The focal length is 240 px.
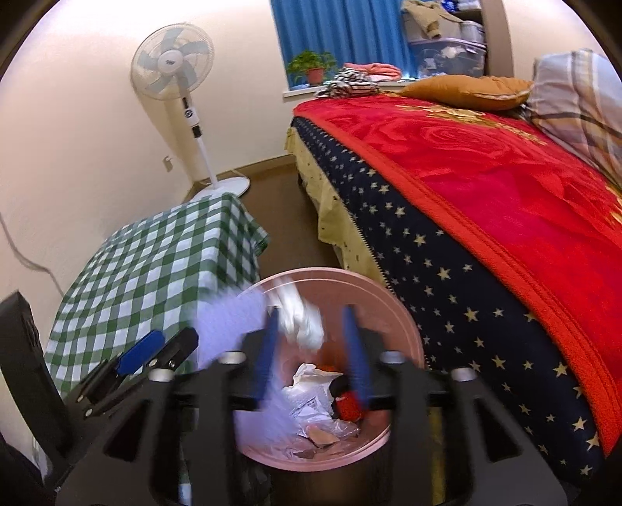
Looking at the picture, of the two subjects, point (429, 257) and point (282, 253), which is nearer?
point (429, 257)

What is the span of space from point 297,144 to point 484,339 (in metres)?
0.929

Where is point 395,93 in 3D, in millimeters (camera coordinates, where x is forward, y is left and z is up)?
(816, -367, 701)

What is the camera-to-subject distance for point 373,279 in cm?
31.5

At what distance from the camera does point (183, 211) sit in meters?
0.517

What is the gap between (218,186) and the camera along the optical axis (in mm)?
1321

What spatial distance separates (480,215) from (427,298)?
3.47 inches

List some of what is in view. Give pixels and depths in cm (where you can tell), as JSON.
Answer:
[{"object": "paper scraps", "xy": [311, 393], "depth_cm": 37.5}, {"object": "fan", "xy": [173, 74], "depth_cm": 77.6}, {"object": "tissue", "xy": [301, 315]}, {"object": "bed", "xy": [486, 218], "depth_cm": 14.7}]

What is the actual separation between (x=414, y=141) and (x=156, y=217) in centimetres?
60.4

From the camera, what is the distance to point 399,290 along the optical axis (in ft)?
0.846

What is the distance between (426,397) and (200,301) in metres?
0.303

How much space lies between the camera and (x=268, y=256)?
0.929 meters

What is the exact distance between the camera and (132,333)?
27.5 centimetres

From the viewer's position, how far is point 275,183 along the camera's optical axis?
1396 mm

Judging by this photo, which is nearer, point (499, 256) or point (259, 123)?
point (499, 256)

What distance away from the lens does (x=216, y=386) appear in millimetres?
62

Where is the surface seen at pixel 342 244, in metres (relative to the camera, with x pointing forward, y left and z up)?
(0.491, -0.066, 0.023)

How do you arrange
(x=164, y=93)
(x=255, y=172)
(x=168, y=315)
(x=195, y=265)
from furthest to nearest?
1. (x=255, y=172)
2. (x=164, y=93)
3. (x=195, y=265)
4. (x=168, y=315)
